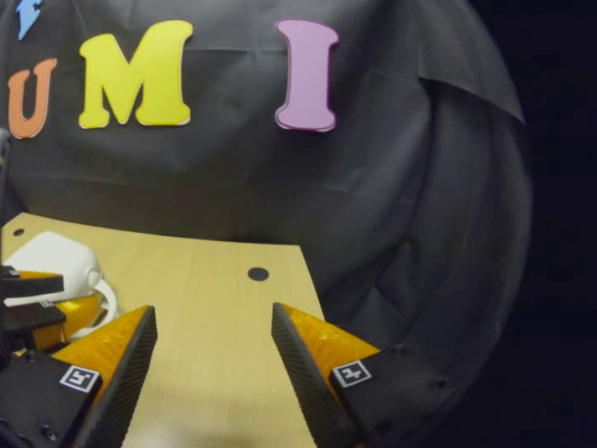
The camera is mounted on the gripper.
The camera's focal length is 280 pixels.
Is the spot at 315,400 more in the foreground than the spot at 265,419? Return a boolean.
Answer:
True
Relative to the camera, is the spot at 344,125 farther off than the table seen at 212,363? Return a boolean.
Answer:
True
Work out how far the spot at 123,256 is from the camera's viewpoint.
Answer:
Judging by eye, the spot at 123,256 is 61.6 centimeters from the camera.
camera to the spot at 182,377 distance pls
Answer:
Relative to the camera, the spot at 182,377 sits at a depth of 37.3 centimeters.
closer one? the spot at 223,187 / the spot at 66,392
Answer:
Measured from the camera, the closer of the spot at 223,187 and the spot at 66,392 is the spot at 66,392.
